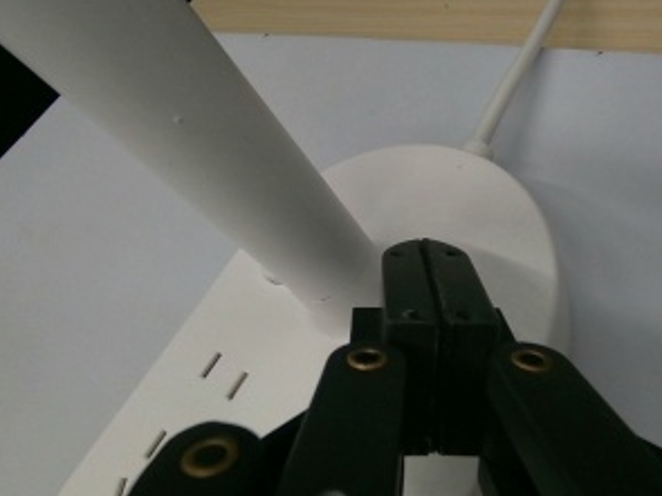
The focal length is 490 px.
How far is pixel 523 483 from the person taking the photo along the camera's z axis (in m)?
0.06

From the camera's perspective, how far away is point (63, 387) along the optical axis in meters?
0.22

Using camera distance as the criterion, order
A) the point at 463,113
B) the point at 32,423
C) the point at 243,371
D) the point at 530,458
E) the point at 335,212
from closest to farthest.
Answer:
the point at 530,458 < the point at 335,212 < the point at 243,371 < the point at 463,113 < the point at 32,423

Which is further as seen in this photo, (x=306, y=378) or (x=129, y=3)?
(x=306, y=378)

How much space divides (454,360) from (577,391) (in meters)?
0.02

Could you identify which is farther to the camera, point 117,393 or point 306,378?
point 117,393

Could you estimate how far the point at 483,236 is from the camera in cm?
11.7

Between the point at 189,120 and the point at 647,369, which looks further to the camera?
the point at 647,369

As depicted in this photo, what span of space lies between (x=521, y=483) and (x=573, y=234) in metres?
0.09

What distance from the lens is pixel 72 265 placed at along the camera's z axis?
0.874 feet

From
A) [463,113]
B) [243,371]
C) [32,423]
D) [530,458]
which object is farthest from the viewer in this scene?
[32,423]

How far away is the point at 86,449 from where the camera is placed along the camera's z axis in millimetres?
190

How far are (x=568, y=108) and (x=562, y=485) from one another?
0.14 meters

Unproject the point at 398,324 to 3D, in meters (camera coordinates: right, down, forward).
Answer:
(0.010, 0.011, 0.072)

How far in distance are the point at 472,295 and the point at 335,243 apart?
0.112 feet

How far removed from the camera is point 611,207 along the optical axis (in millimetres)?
135

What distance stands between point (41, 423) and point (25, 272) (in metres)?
0.11

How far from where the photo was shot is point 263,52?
288mm

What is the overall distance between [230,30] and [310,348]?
1.049 ft

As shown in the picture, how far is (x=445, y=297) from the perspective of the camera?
0.08 meters

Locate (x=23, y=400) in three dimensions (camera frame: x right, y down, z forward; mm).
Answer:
(-135, 67, 226)

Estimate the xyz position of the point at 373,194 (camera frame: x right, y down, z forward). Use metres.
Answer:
(0.013, -0.016, 0.142)

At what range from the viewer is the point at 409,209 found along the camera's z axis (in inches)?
5.22
